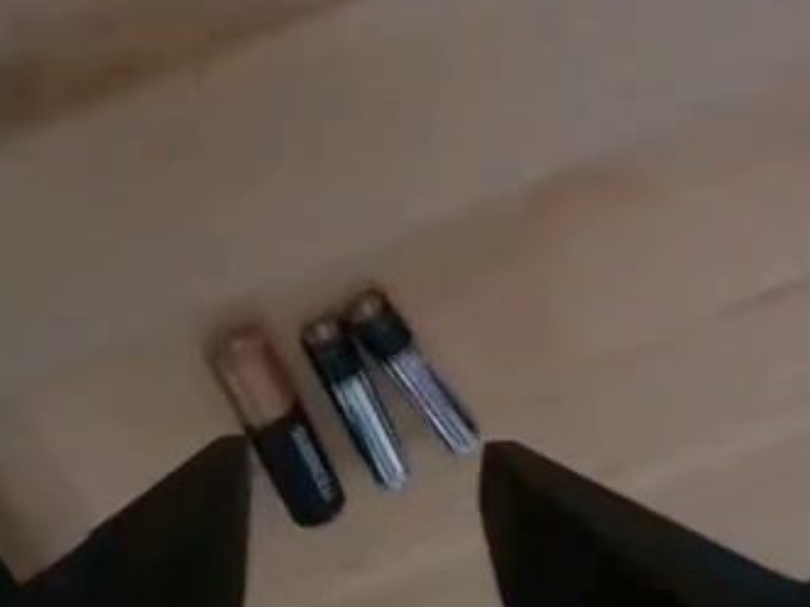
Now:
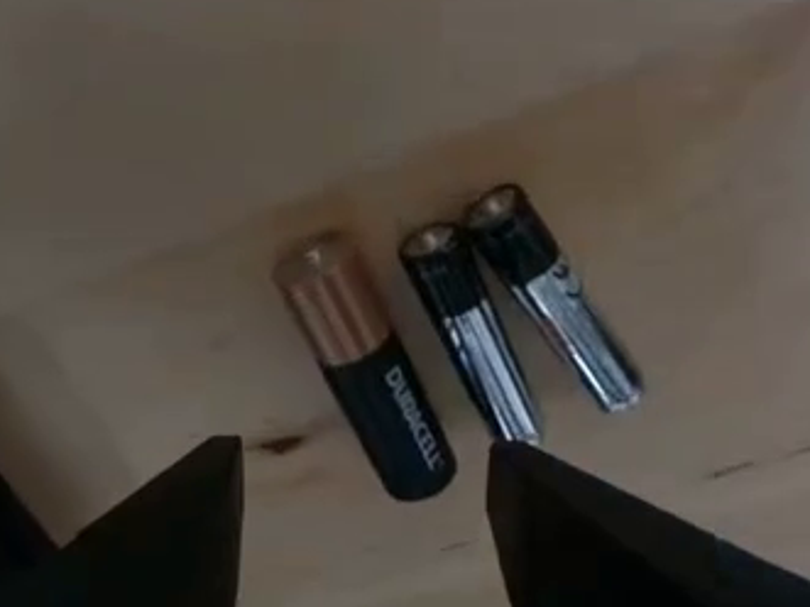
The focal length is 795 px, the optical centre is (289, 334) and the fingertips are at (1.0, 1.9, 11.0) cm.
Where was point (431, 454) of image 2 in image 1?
[326, 488]
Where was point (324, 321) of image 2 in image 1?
[245, 392]
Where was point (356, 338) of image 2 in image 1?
[269, 406]
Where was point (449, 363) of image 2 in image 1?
[338, 421]
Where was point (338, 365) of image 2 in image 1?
[257, 426]
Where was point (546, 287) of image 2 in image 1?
[405, 363]
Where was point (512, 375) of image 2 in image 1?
[385, 428]
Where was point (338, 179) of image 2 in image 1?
[255, 286]
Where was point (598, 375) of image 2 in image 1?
[446, 426]
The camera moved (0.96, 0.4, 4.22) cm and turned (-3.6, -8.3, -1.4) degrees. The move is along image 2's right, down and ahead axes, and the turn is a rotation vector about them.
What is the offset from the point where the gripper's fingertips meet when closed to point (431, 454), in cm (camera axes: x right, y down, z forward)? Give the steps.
Match in image 1: (326, 488)
Lens distortion: small, but the parallax is too slight for a reliable depth
Depth by eye ≈ 13.9 cm
Right of the camera = (x - centre x) * depth / focal length = (431 - 289) * 13.9 / 795 = 2.5 cm
Down from the camera = (y - centre y) * depth / focal length = (454 - 334) * 13.9 / 795 = 2.1 cm
Offset = (right, down, depth) - fingertips = (2.5, 2.1, 13.9) - (1.0, 1.9, 11.0) = (1.5, 0.2, 2.9) cm
Between the fingers? no
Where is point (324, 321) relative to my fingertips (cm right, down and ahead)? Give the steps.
Match in image 1: (245, 392)
Lens distortion: small
Without the rotation = (245, 392) rotated by (3.6, 8.3, 1.4) degrees = (360, 342)
Shift in x = 360 - 324 = 36 px
Pixels from centre = 360 - 289 = 71 px
Depth = (focal length * move right - pixels from centre * move ahead) / shift = (795 * 0.96 - 71 * 4.22) / 36 = (763.2 - 299.62) / 36 = 463.58 / 36 = 12.9 cm
Right of the camera = (x - centre x) * depth / focal length = (324 - 289) * 12.9 / 795 = 0.6 cm
Down from the camera = (y - centre y) * depth / focal length = (321 - 334) * 12.9 / 795 = -0.2 cm
Offset = (right, down, depth) - fingertips = (0.6, -0.2, 12.9) - (1.0, 1.9, 11.0) = (-0.4, -2.1, 1.9) cm
Between the fingers? no
